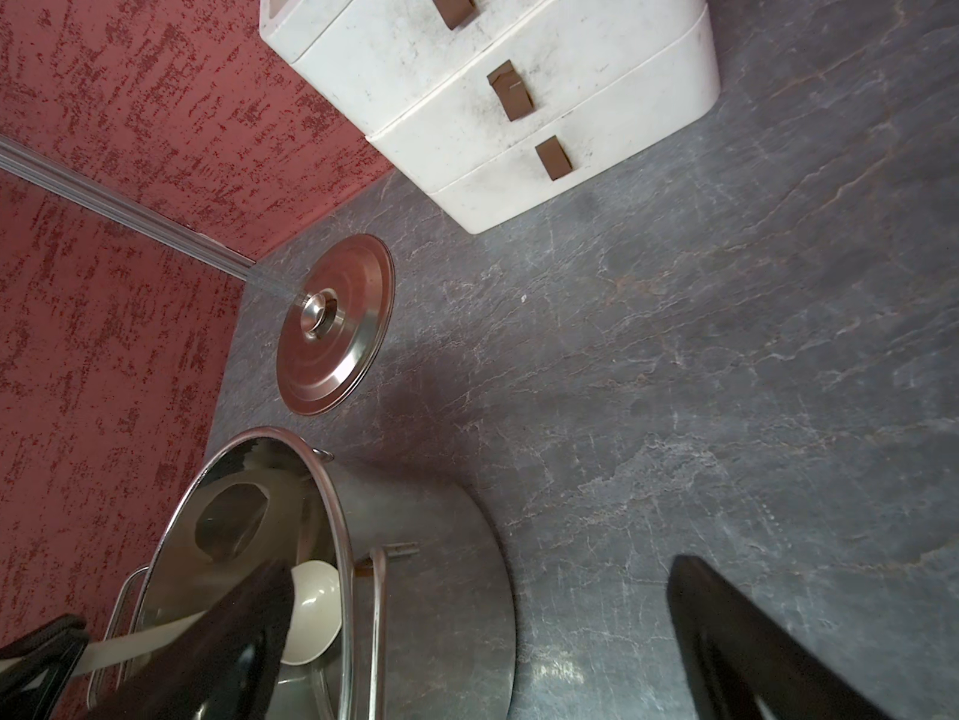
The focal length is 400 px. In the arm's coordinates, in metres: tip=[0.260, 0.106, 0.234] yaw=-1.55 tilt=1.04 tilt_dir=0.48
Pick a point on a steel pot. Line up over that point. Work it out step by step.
Steel pot: pixel (419, 658)
Spot straight below the gripper: (685, 562)
Gap right in the picture ≈ -0.122 m
Gap up in the picture ≈ -0.046 m
Picture right, in the arm's axes = (cos(yaw), sin(yaw)) = (cos(-1.55), sin(-1.55)) = (0.021, -1.000)
Picture up, in the arm's axes = (-sin(yaw), cos(yaw)) = (1.000, 0.021)
Move = gap right × picture right + gap up × picture up = -0.122 × (0.021, -1.000) + (-0.046) × (1.000, 0.021) = (-0.049, 0.121) m
New position = tip + move = (0.260, 0.106) + (-0.049, 0.121) = (0.211, 0.227) m
Distance to move = √((-0.049)² + 0.121²) = 0.131 m
Lined up already (within 0.02 m)? 0.131 ≥ 0.02, so no
